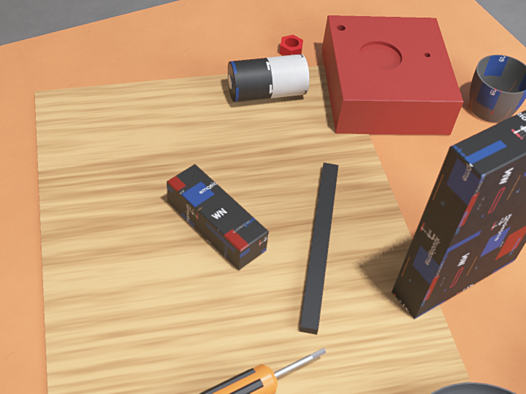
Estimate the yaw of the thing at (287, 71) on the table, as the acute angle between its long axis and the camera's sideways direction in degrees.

about 13°

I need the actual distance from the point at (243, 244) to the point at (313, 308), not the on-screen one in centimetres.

about 6.2 centimeters

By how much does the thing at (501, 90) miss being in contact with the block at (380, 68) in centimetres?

about 1.9 centimeters

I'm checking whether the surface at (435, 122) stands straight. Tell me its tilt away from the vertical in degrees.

about 0°

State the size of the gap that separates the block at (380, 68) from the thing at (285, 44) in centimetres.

about 1.7 centimeters

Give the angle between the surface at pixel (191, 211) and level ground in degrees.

about 90°

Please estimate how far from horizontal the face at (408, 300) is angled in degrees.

about 90°

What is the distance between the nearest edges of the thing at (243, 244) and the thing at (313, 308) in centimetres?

about 3.1 centimeters

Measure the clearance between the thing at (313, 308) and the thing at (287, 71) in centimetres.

about 7.2 centimeters

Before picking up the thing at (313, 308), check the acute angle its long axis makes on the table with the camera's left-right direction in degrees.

about 81°

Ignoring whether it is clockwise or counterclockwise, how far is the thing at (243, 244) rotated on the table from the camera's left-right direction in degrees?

about 47°

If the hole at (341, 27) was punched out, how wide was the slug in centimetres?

about 0.7 centimeters

